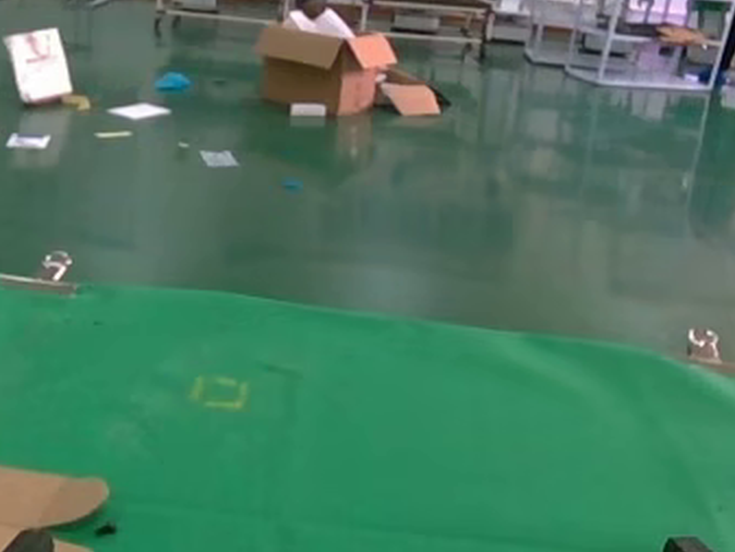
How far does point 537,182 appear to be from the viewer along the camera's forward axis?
3.175 meters

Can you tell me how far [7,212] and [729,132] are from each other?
307.7 cm

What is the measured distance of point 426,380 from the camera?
2.266 feet

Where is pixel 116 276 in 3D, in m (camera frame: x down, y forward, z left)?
(0.000, 2.244, 0.668)

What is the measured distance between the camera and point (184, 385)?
641 mm

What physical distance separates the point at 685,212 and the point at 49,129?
2.360 metres

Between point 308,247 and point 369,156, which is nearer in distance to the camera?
point 308,247

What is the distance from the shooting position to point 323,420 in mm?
622

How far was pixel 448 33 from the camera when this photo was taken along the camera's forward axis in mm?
4883

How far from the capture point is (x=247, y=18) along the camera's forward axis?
5138 mm

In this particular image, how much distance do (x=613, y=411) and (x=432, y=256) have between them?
1.891 meters

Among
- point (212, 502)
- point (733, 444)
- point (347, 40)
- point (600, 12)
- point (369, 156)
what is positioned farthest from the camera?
point (600, 12)

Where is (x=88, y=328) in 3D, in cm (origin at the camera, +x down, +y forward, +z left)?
(4.3, 69.8, 23.1)

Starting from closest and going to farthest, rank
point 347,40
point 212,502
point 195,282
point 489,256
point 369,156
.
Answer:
point 212,502 → point 195,282 → point 489,256 → point 369,156 → point 347,40

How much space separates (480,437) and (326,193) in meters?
2.423

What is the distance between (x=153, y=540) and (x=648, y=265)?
227.9 cm

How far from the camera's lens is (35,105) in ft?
11.306

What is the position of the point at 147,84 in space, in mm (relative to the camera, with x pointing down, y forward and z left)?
(-906, 3926, 1044)

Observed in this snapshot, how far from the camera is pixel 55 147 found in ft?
10.156

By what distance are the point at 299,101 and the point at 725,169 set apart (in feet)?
6.526

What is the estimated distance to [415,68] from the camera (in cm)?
454.7

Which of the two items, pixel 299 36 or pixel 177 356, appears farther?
pixel 299 36

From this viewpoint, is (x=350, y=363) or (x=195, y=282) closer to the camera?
(x=350, y=363)
